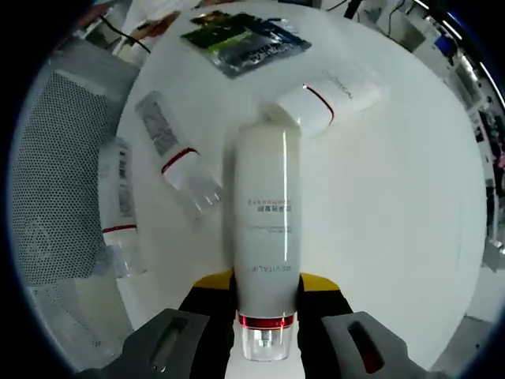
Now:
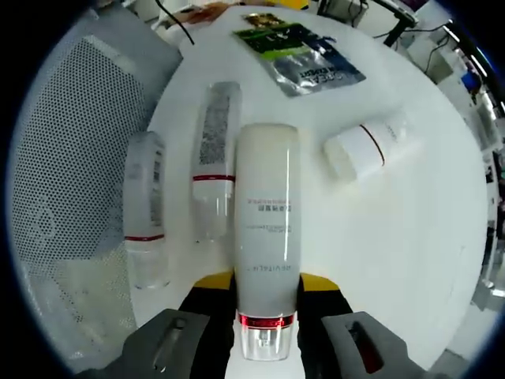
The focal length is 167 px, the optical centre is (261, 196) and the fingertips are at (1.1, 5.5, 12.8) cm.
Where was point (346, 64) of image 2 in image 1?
[290, 37]
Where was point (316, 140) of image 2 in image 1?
[261, 110]
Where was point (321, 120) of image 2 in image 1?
[264, 91]
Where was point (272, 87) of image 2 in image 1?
[216, 74]
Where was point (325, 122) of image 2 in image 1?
[269, 93]
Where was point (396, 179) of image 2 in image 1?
[354, 135]
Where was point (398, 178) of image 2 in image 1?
[357, 134]
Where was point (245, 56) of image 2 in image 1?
[191, 54]
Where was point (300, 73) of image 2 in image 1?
[241, 55]
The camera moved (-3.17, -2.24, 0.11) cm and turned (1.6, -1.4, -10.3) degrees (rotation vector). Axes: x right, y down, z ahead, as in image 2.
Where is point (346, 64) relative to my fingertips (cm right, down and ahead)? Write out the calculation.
Match in image 1: (290, 37)
Lens distortion: too large to triangulate
Depth ≈ 14.4 cm
Right of the camera ≈ 10.9 cm
Down from the camera ≈ -17.1 cm
From the fingertips = (right, down, depth) − fingertips = (10.9, -17.1, 14.4) − (1.1, 5.5, 12.8) = (9.8, -22.6, 1.6) cm
Between the fingers? no
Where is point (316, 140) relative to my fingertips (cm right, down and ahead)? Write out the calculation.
Match in image 1: (261, 110)
Lens distortion: too large to triangulate
Depth ≈ 13.5 cm
Right of the camera ≈ 4.8 cm
Down from the camera ≈ -5.0 cm
From the fingertips = (right, down, depth) − fingertips = (4.8, -5.0, 13.5) − (1.1, 5.5, 12.8) = (3.7, -10.5, 0.7) cm
Between the fingers? no
